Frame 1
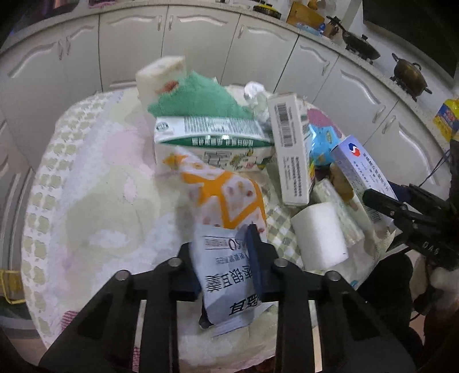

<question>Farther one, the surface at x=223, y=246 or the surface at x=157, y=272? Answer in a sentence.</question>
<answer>It would be the surface at x=223, y=246.</answer>
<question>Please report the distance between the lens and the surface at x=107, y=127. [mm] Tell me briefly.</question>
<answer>Maybe 191 millimeters.</answer>
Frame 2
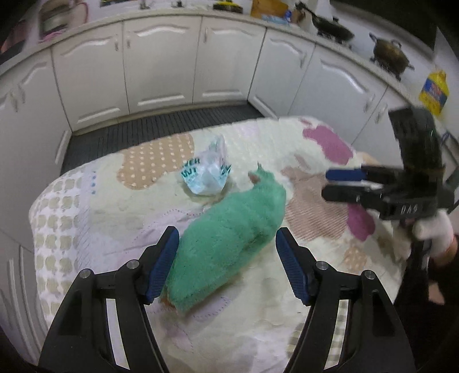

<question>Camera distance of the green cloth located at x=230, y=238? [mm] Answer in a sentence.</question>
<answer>I'd estimate 116 millimeters.</answer>
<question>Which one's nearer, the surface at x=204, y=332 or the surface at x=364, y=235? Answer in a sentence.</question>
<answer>The surface at x=204, y=332 is nearer.</answer>
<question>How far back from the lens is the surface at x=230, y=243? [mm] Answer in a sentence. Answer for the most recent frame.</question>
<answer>It's 115 millimeters away.</answer>
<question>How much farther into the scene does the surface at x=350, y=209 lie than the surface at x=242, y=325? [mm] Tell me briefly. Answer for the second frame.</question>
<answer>Close to 98 millimeters.</answer>
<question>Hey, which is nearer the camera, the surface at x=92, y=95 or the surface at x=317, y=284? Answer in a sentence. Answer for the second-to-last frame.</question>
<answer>The surface at x=317, y=284 is the nearer one.</answer>
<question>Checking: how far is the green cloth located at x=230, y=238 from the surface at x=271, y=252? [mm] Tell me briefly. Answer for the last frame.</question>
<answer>Best guess: 68 millimeters.</answer>
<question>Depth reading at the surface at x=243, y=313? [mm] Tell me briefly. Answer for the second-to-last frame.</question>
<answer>87 millimeters or so.</answer>
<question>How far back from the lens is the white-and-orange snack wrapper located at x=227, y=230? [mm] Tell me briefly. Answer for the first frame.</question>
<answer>107 millimeters, roughly.</answer>
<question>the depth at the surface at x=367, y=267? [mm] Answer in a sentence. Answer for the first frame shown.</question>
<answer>The camera is 165 millimeters from the surface at x=367, y=267.</answer>
